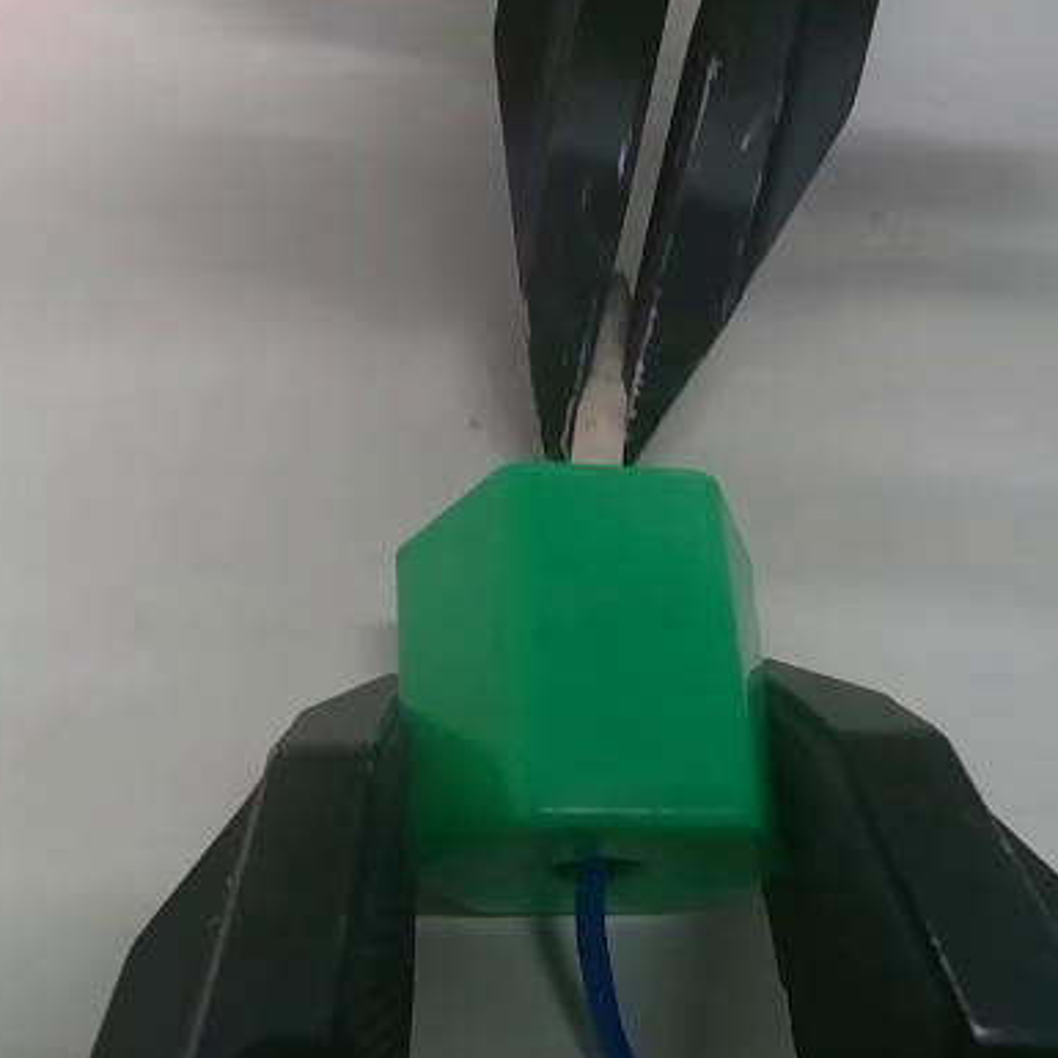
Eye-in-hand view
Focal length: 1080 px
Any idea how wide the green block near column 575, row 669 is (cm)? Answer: 2.7 cm.
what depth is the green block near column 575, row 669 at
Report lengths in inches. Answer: 3.1 in.
